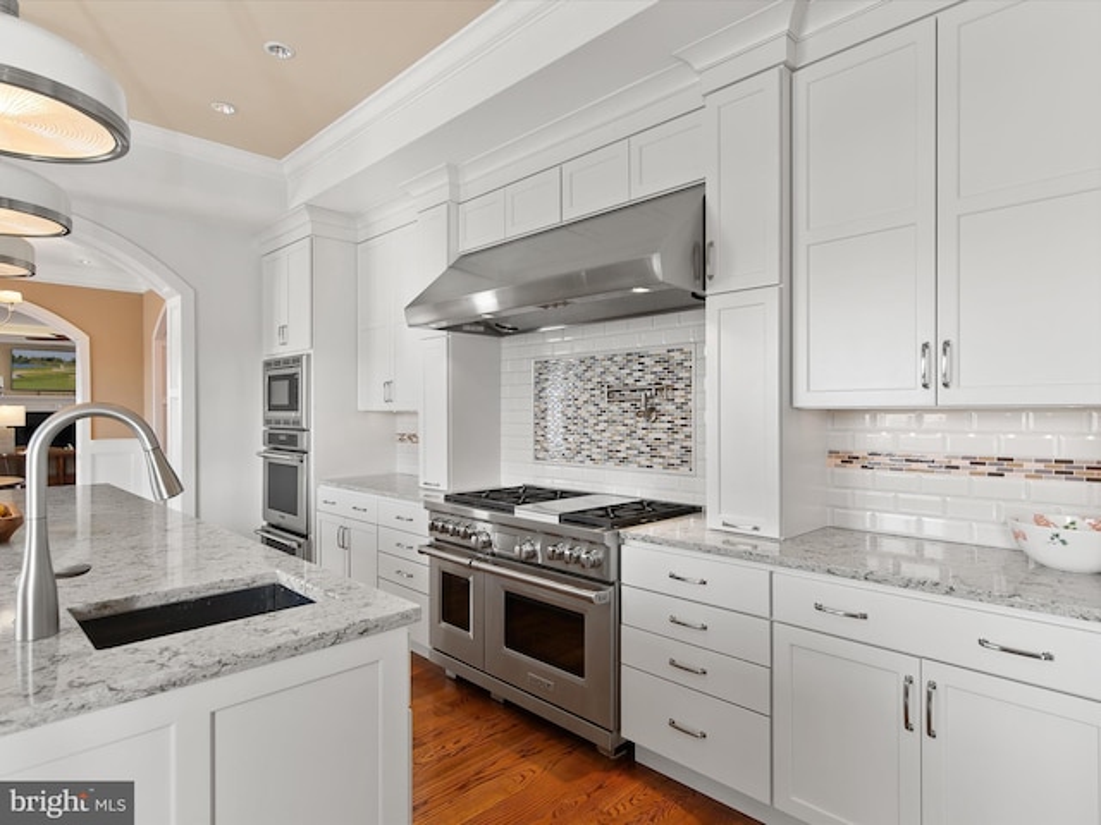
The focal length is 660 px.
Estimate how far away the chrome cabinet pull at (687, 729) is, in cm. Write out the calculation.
Opposite edges: (667, 722), (706, 738)
Actual span ~ 14.8 cm
Apparent span = sqrt((706 - 667)**2 + (738 - 722)**2) = 42 px
Distance = focal length * actual span / apparent span = 660 * 14.8 / 42 = 232.6 cm
